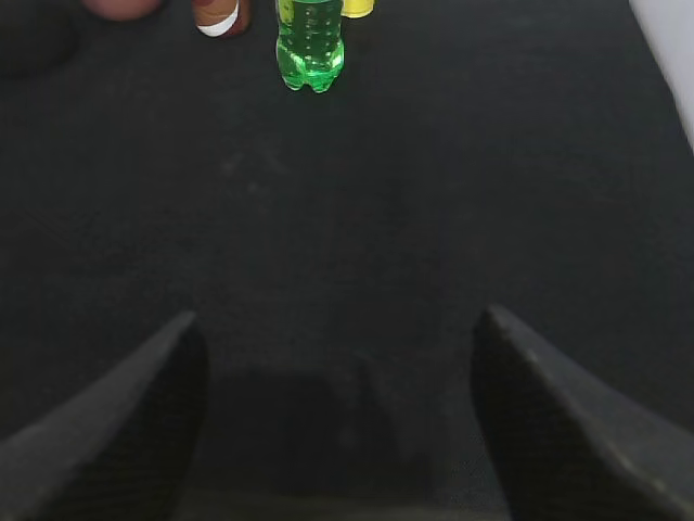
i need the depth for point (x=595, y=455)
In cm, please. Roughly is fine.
7 centimetres
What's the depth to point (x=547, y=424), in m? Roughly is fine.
0.08 metres
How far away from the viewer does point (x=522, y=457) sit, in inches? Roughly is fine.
4 inches
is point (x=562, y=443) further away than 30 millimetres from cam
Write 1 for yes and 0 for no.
1
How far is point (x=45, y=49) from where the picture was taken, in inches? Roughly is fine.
15 inches
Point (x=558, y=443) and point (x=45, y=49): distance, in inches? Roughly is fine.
17 inches
